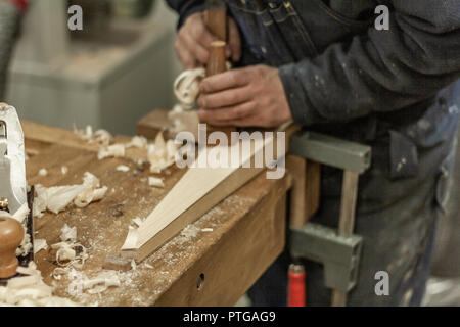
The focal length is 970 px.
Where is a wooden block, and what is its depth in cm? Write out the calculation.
Pixel: (191, 200)
Edges: (122, 253), (287, 127)
Size in pixels = √((287 - 122)² + (253 - 127)²) = 208 px
True size ≈ 25.8 cm
Depth = focal length · true size / size in pixels = 970 · 25.8 / 208 = 120.3 cm
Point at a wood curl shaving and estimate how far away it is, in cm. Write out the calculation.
Pixel: (67, 195)
Edges: (34, 203), (106, 187)
Size in pixels = √((106 - 34)² + (203 - 187)²) = 74 px
True size ≈ 9.4 cm
Depth = focal length · true size / size in pixels = 970 · 9.4 / 74 = 123.2 cm
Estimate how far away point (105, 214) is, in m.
1.214
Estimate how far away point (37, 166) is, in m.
1.328
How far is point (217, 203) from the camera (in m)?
1.246
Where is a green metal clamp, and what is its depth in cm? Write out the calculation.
Pixel: (328, 253)
Edges: (291, 228), (357, 275)
Size in pixels = √((357 - 291)² + (275 - 228)²) = 81 px
True size ≈ 12.0 cm
Depth = focal length · true size / size in pixels = 970 · 12.0 / 81 = 143.7 cm
